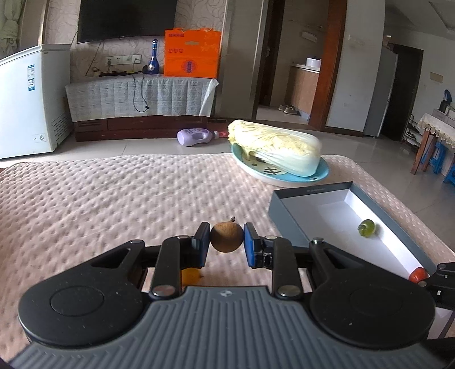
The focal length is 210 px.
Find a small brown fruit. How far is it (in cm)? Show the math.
Location: (226, 235)
Edge pixels: (221, 222), (233, 251)
Size in pixels = √((233 - 221)² + (251 - 222)²) = 31 px
Real size ≈ 2.1 cm
Depth = focal length × real size / size in pixels = 210 × 2.1 / 31 = 14.2 cm
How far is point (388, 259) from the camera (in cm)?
23.2
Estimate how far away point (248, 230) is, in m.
0.127
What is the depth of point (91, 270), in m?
0.062
